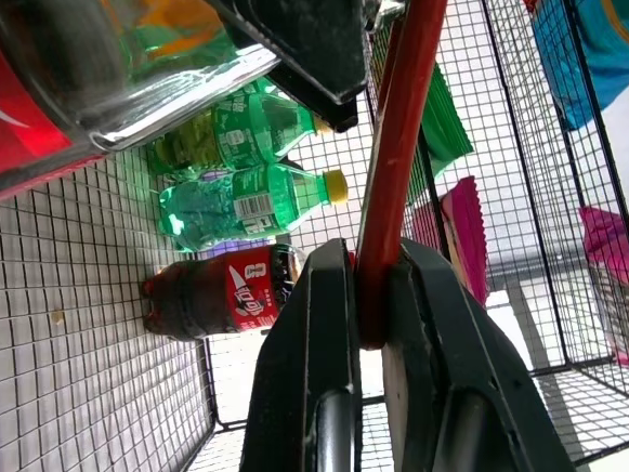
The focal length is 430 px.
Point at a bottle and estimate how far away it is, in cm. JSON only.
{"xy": [258, 201], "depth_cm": 35.0}
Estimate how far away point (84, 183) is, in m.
0.261
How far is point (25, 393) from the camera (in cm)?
18.2
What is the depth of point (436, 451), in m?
0.063
